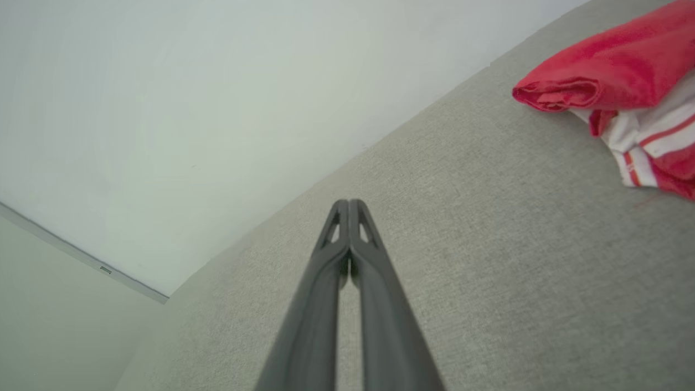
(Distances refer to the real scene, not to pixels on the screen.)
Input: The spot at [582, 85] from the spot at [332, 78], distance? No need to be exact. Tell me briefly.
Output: It's about 0.47 m.
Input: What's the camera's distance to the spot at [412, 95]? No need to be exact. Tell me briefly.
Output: The depth is 0.58 m.
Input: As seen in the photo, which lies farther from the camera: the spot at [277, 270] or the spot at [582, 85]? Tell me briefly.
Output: The spot at [277, 270] is farther.
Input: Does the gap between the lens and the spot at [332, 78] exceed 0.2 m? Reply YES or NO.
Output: YES
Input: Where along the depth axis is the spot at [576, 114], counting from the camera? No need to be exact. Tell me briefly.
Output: Depth: 0.22 m.
